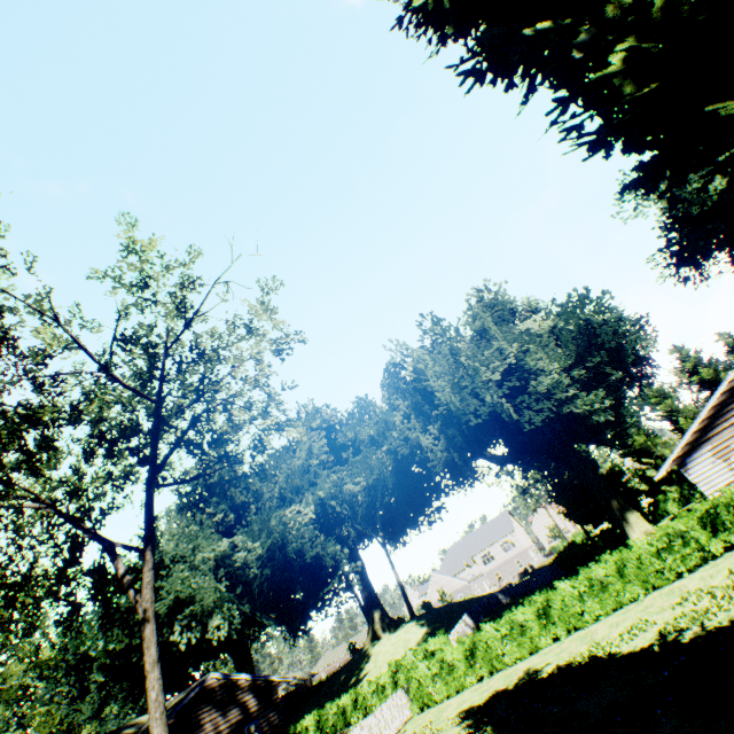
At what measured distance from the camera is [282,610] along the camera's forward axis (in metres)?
32.5

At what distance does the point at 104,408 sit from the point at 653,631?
73.5 ft

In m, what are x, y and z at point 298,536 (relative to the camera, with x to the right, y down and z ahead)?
(-5.75, 14.26, 30.94)

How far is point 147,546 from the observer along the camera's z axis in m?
15.2

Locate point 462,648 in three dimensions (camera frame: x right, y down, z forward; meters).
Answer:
(5.10, 15.00, 19.55)

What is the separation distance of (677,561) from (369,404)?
41549 mm

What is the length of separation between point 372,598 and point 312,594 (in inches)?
543

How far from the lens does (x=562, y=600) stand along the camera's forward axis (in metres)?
18.5

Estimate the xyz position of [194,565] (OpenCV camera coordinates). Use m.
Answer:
(-14.61, 16.84, 31.06)

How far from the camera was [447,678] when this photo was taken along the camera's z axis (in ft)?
62.8

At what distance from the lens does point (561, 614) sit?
17656 mm

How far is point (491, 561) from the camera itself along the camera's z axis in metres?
78.2

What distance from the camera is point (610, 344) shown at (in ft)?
87.7

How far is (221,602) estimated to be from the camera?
29.1m

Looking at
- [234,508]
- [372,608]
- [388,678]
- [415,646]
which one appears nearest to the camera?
[388,678]

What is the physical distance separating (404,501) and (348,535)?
9724 mm

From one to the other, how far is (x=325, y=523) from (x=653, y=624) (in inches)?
1260

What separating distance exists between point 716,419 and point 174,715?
3295cm

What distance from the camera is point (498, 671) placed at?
61.2 feet

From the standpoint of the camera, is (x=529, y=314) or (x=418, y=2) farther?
(x=529, y=314)

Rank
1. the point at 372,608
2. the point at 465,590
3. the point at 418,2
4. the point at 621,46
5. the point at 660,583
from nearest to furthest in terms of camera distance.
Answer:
the point at 621,46 < the point at 418,2 < the point at 660,583 < the point at 372,608 < the point at 465,590

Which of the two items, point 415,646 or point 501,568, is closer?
point 415,646
